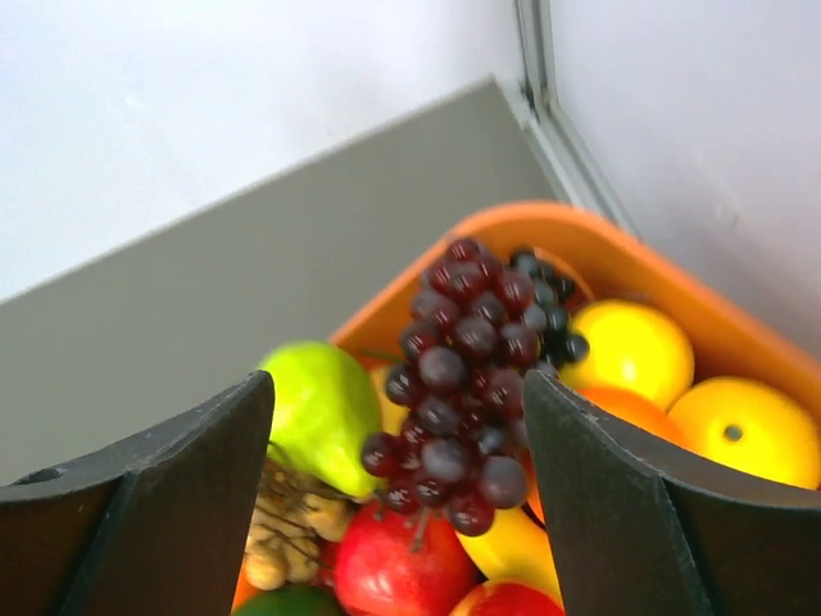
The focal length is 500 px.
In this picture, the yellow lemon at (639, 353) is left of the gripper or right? right
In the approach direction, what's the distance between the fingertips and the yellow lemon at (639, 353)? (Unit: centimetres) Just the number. 7.4
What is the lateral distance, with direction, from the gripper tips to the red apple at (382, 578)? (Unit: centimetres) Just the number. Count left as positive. 1.0
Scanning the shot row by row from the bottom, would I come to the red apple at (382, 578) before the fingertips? yes
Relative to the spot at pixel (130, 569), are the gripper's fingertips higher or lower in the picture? higher
